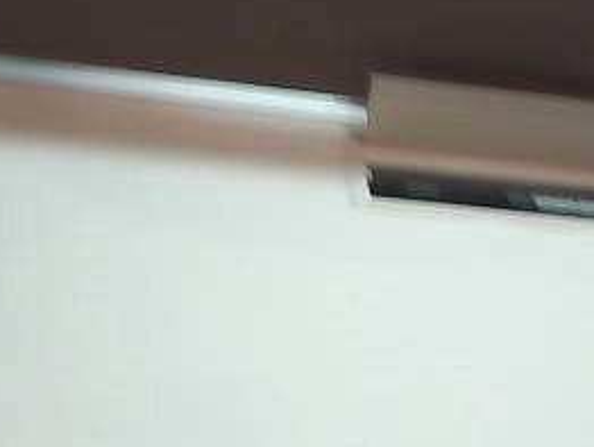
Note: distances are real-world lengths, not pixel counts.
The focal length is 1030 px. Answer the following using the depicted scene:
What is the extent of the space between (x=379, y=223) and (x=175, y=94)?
246 millimetres

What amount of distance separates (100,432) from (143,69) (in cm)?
41.3

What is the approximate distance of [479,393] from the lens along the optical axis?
51.2cm

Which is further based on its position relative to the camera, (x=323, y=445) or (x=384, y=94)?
(x=384, y=94)

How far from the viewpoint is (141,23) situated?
79.1 centimetres

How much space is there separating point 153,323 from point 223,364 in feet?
0.160

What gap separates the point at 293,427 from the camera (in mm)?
472

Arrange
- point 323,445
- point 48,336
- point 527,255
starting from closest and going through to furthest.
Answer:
1. point 323,445
2. point 48,336
3. point 527,255

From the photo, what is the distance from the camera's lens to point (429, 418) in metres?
0.488

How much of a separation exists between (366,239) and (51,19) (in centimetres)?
31.4

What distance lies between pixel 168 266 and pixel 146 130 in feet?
0.644

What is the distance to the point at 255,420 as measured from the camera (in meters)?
0.473

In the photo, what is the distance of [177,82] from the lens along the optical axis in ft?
2.809

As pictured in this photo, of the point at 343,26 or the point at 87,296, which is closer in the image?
the point at 87,296

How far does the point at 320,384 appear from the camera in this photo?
0.504 m

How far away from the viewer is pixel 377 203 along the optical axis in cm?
70.0

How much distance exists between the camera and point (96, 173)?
2.258ft

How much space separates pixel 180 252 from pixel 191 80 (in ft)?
0.794

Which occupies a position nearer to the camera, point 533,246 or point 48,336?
point 48,336

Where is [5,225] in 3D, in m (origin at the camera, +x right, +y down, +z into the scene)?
(-0.167, 0.001, 0.611)

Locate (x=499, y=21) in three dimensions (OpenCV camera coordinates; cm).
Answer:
(15.4, -15.3, 77.4)

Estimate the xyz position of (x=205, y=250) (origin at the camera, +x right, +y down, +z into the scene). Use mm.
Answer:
(-54, 16, 613)

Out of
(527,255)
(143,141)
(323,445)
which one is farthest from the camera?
(143,141)
